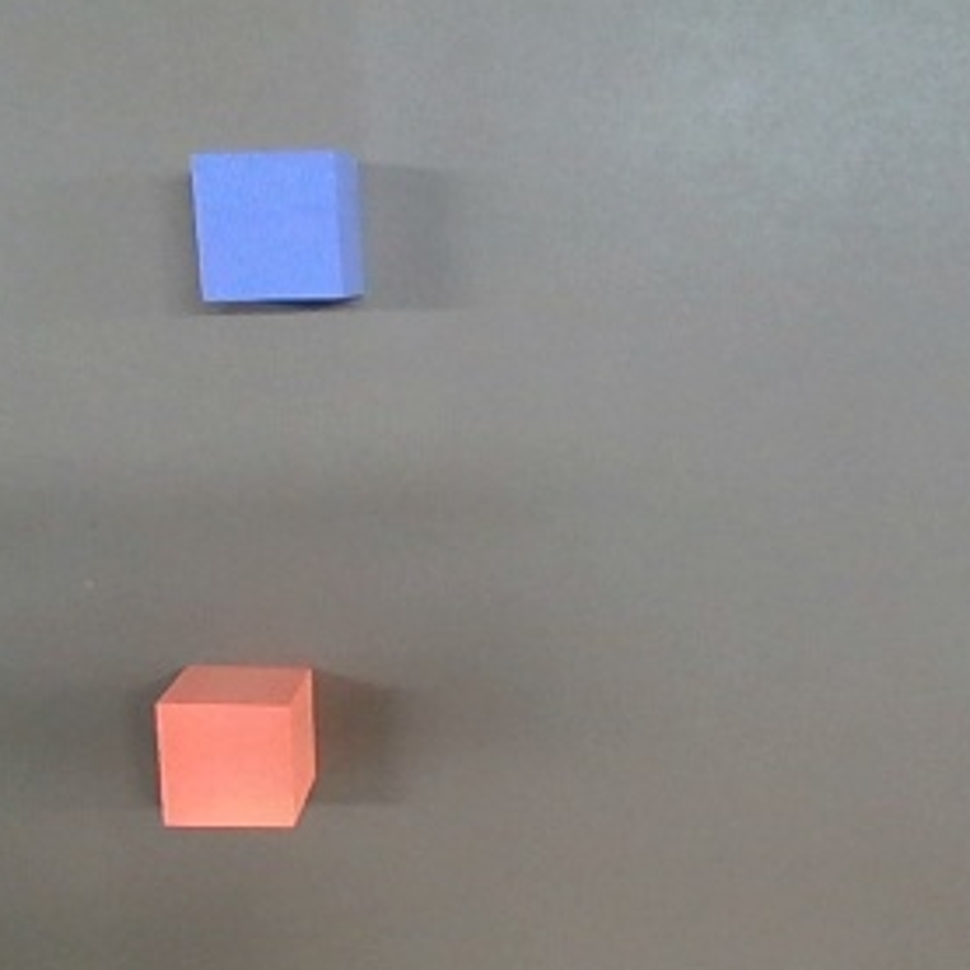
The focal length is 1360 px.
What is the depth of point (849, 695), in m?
0.675
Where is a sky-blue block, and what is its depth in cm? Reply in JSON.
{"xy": [274, 215], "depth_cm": 56.2}
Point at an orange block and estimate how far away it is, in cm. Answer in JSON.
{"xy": [236, 726], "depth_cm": 62.3}
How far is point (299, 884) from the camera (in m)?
0.702
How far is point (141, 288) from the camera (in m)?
0.624
